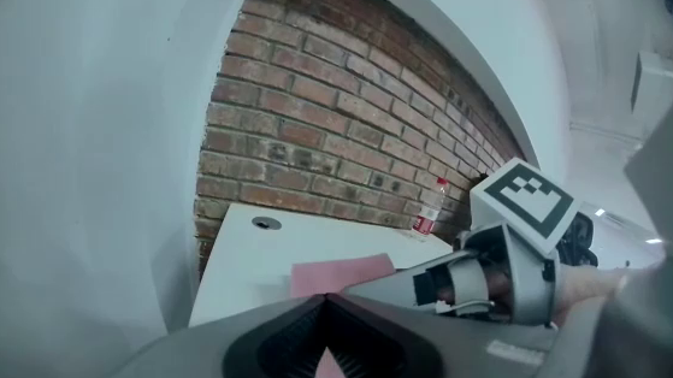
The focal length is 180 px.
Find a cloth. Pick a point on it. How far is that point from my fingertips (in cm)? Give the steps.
Where the fingertips would meet: at (332, 293), depth ≈ 11.0 cm
Cloth: at (340, 276), depth ≈ 15.3 cm
Forward = object depth − fingertip depth = 15.3 − 11.0 = 4.3 cm
Right of the fingertips ≈ 0.9 cm
Down from the fingertips ≈ 0.5 cm
Straight-line distance = √(forward² + right² + down²) = √(4.3² + 0.9² + 0.5²) = 4.4 cm
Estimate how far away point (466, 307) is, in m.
0.085
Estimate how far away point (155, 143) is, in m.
0.223
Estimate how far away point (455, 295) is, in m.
0.090
